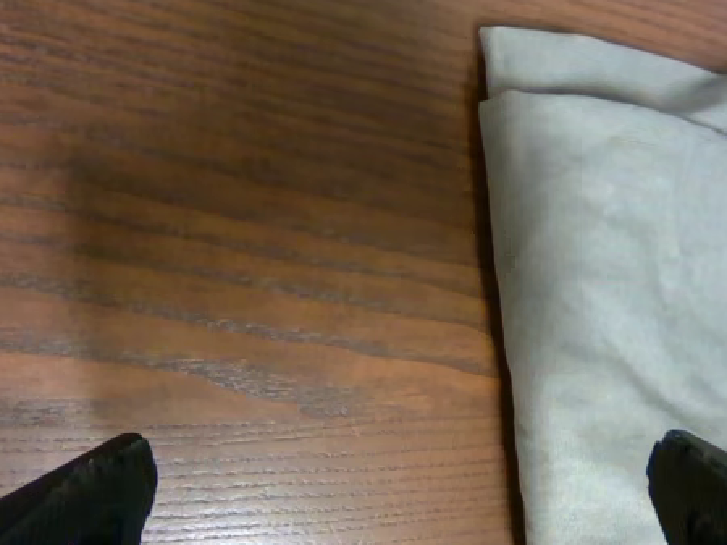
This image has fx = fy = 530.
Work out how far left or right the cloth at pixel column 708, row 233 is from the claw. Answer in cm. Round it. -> right: 13 cm
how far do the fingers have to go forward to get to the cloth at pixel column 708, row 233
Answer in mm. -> ~134 mm
